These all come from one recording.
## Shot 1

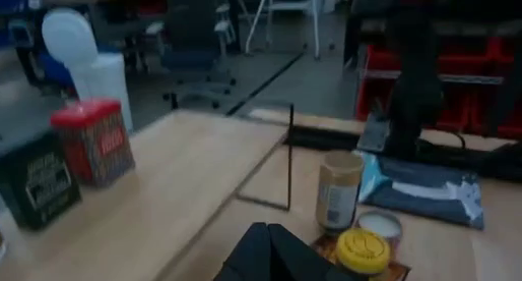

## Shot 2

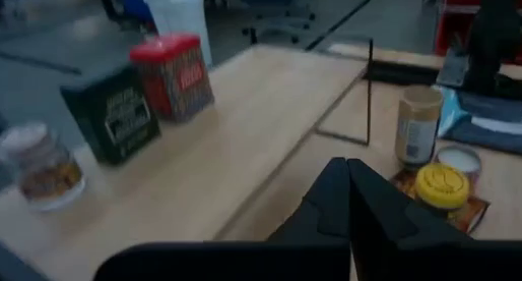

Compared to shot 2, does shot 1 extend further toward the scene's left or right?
right
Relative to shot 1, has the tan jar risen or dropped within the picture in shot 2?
risen
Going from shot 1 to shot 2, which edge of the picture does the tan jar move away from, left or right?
left
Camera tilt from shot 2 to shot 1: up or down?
up
